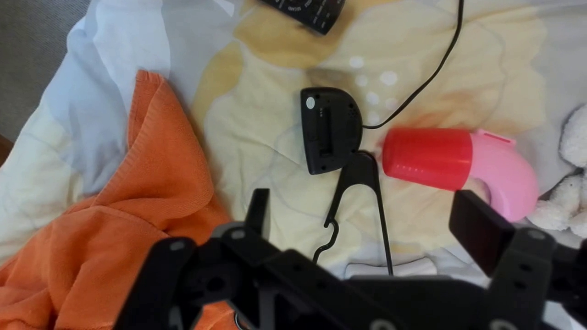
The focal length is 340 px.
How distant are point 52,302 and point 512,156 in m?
0.52

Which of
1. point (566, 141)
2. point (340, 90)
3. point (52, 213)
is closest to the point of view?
point (340, 90)

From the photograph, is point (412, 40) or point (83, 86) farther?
point (83, 86)

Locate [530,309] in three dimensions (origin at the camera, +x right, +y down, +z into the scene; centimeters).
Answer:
(5.2, 3.2, 7.4)

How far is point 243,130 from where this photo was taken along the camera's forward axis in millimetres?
419

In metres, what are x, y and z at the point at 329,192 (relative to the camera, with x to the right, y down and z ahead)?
(0.044, 0.035, 0.440)

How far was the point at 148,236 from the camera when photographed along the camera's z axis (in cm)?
41.2

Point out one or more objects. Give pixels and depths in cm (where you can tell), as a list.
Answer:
- hanger (359, 172)
- cord (426, 84)
- alarm clock (330, 130): 38.3 cm

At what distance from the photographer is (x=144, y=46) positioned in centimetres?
39.0

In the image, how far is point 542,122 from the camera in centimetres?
40.6

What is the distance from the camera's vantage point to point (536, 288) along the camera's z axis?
0.273ft

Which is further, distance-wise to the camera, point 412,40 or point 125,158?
point 125,158

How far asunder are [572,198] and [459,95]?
0.20 metres

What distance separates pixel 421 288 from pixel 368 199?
0.36m

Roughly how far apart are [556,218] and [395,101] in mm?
256

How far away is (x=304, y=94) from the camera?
369 millimetres

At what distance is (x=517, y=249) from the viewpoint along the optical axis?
10.1 centimetres

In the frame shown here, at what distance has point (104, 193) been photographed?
1.371 ft
